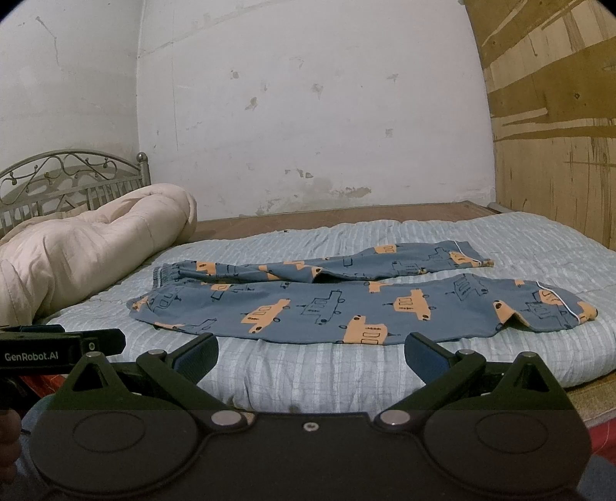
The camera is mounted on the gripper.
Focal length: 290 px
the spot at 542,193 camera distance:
82.4 cm.
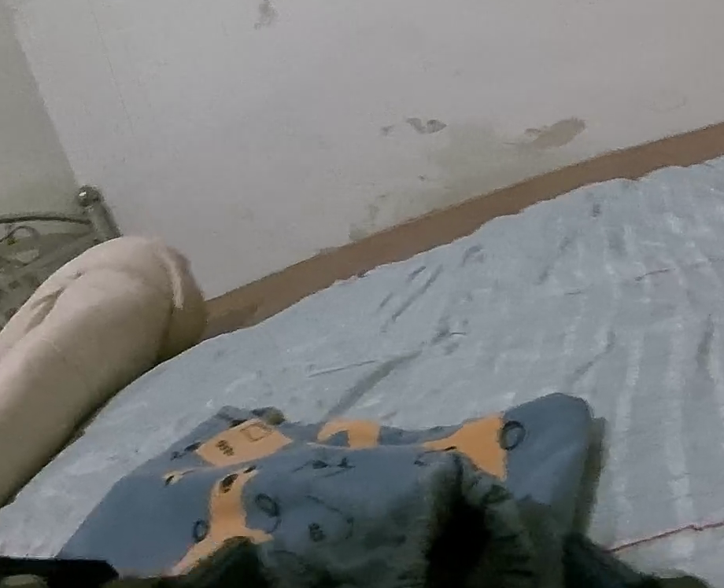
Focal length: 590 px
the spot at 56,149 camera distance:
189.6 cm.
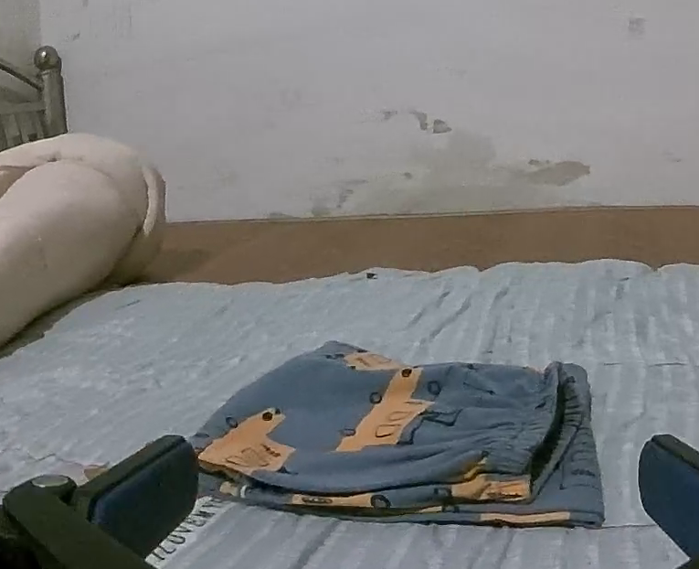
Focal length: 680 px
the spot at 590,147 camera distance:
144.6 cm.
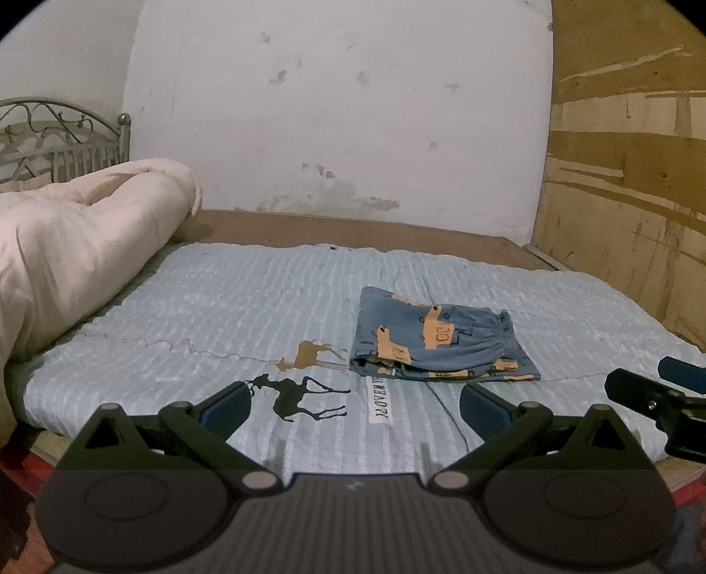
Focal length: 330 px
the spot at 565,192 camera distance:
119.1 cm.
